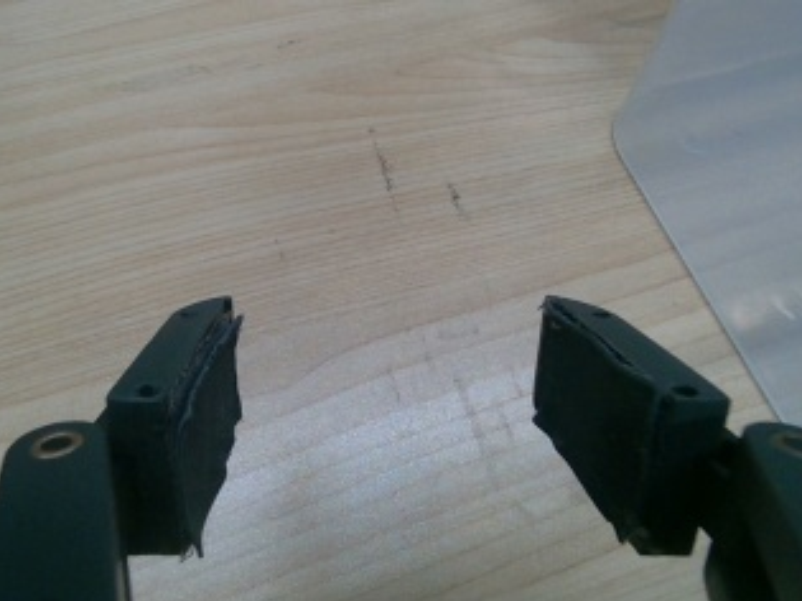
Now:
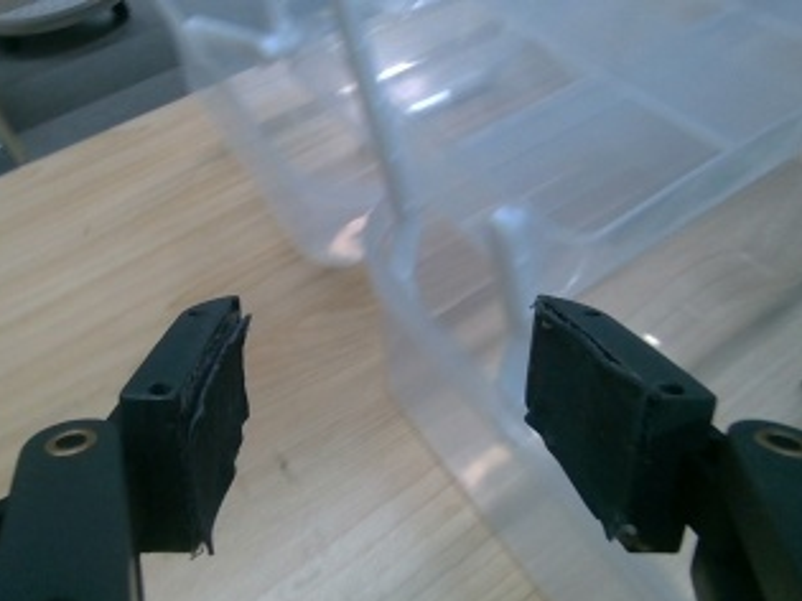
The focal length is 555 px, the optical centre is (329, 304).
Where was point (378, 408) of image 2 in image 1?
[599, 166]
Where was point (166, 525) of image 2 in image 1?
on the gripper
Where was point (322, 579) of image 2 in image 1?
[482, 339]
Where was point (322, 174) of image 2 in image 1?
out of view
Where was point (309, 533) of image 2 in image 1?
[475, 283]
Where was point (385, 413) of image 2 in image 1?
[609, 174]
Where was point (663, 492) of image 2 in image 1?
on the gripper
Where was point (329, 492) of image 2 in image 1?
[512, 245]
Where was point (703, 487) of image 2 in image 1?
on the gripper
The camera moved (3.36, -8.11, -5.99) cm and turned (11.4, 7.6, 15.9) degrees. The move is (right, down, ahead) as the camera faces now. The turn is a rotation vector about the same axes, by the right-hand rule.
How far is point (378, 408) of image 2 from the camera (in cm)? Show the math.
In image 1: (599, 166)
Lens distortion: small
Corrected for the turn = (599, 166) rotated by (-11.4, -7.6, -15.9) degrees = (477, 229)
Shift in y = 229 - 408 = -179 px
Pixels from centre = 229 - 304 = -75 px
Depth = (focal length * move down - pixels from centre * move ahead) / shift = (555 * (-8.11) - (-75) * (-5.99)) / (-179) = (-4501.05 - 449.25) / (-179) = -4950.3 / (-179) = 27.7 cm
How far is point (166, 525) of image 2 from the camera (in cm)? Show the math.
In image 1: it moves with the camera, so can't triangulate
Estimated depth ≈ 7.5 cm
